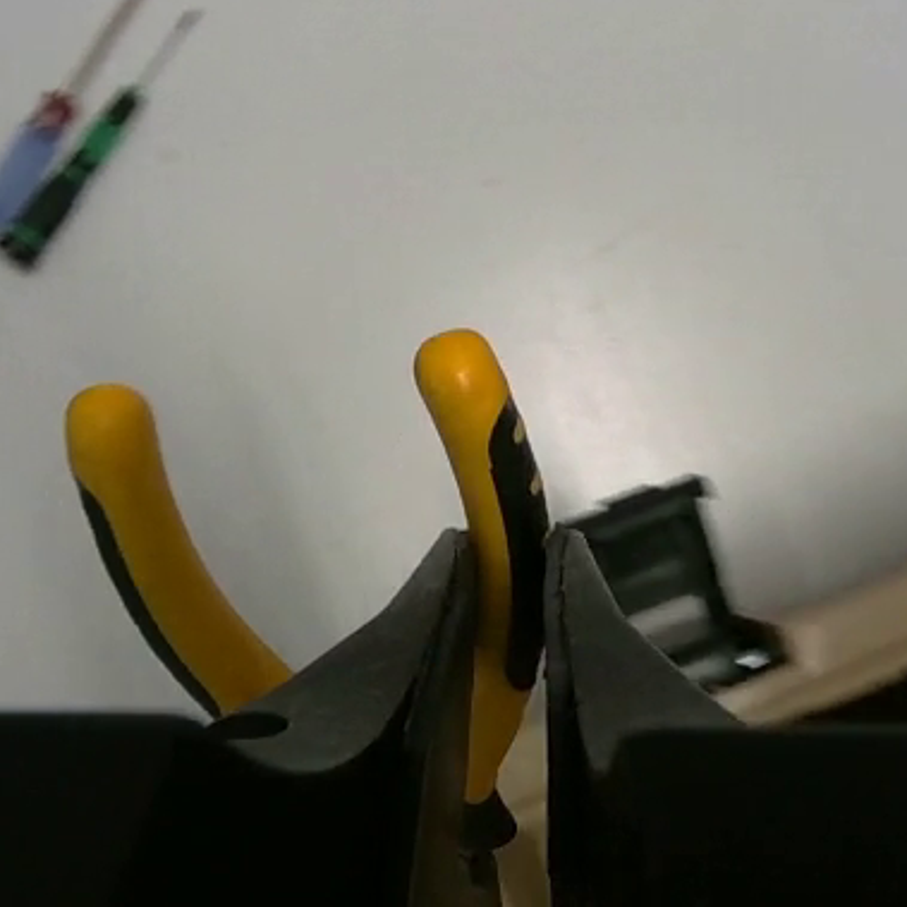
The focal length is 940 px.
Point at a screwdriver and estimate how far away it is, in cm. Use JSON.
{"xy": [53, 204], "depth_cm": 42.5}
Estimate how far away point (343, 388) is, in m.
0.442
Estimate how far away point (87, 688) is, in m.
0.418
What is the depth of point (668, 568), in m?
0.311
